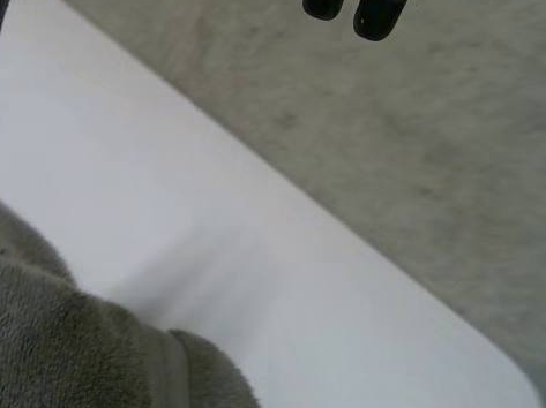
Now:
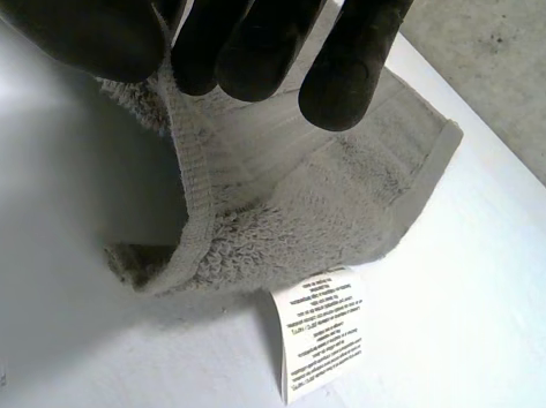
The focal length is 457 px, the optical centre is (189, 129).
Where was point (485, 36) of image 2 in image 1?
[278, 115]
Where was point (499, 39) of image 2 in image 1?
[288, 116]
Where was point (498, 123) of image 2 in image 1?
[308, 187]
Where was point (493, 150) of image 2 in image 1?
[302, 215]
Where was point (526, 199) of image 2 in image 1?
[331, 256]
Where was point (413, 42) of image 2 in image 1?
[227, 127]
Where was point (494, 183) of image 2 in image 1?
[295, 252]
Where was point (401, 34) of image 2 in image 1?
[216, 122]
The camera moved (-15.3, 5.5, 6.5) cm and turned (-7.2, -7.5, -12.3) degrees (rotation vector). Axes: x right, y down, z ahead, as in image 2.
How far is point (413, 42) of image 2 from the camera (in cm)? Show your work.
Match in image 1: (227, 127)
Lens distortion: small
Corrected for the turn = (227, 127) rotated by (7.2, 7.5, 12.3) degrees = (294, 84)
Shift in x = 294 - 413 = -119 px
Pixels from centre = 294 - 189 = 105 px
Depth = (focal length * move right - pixels from centre * move ahead) / shift = (457 * (-15.3) - 105 * 6.5) / (-119) = (-6992.1 - 682.5) / (-119) = -7674.6 / (-119) = 64.5 cm
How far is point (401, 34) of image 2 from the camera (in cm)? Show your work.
Match in image 1: (216, 122)
Lens distortion: small
Corrected for the turn = (216, 122) rotated by (7.2, 7.5, 12.3) degrees = (284, 77)
Shift in x = 284 - 401 = -117 px
Pixels from centre = 284 - 189 = 95 px
Depth = (focal length * move right - pixels from centre * move ahead) / shift = (457 * (-15.3) - 95 * 6.5) / (-117) = (-6992.1 - 617.5) / (-117) = -7609.6 / (-117) = 65.0 cm
